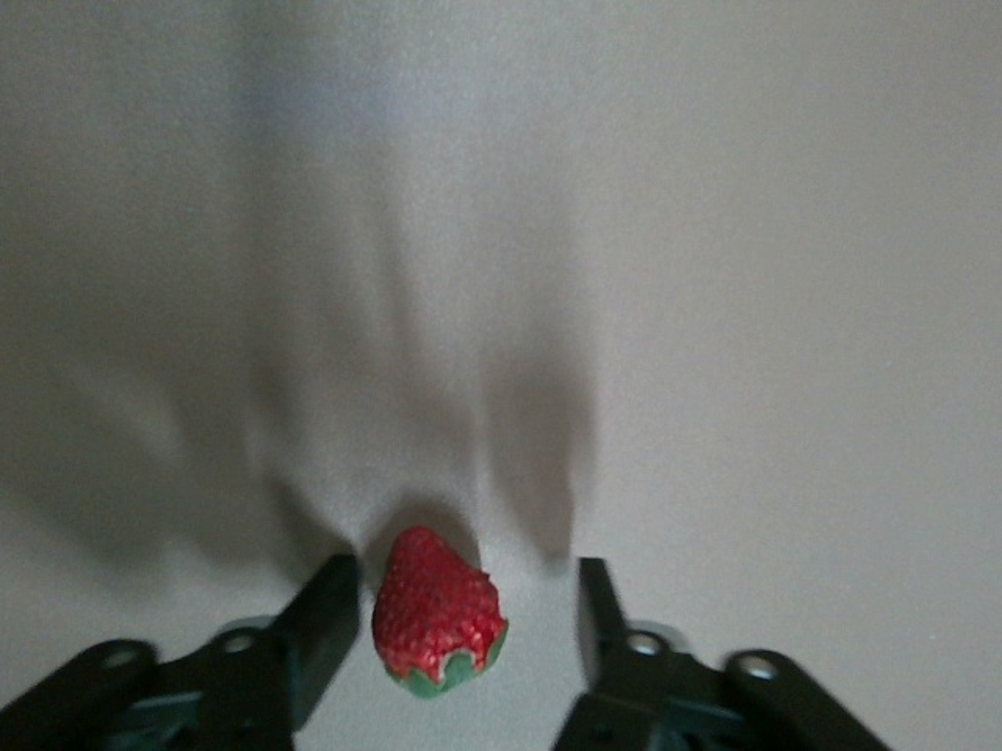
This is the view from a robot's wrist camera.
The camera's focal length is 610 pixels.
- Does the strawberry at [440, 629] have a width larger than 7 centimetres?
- Nope
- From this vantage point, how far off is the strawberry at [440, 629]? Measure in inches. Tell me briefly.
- The distance from the camera to the strawberry at [440, 629] is 5.2 inches.
